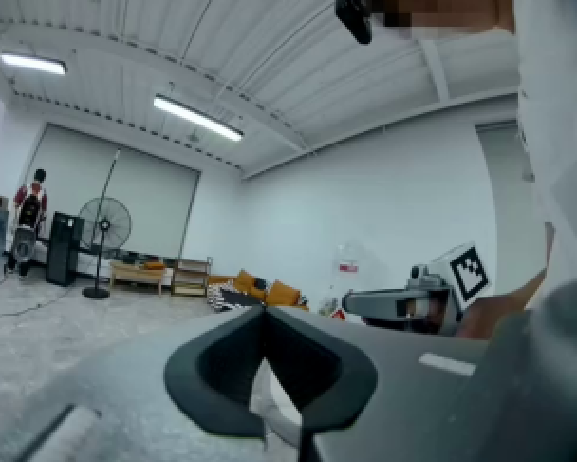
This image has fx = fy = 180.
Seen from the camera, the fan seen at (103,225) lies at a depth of 1.70 metres.
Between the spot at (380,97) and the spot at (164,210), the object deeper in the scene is the spot at (164,210).
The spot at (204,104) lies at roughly 1.91 metres from the camera.
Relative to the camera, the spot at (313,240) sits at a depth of 2.41 metres.
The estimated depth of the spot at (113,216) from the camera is 1.83 metres.
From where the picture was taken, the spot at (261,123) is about 2.03 metres away.
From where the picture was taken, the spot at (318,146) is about 2.45 metres away.
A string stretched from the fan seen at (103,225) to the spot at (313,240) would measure 3.03 metres.
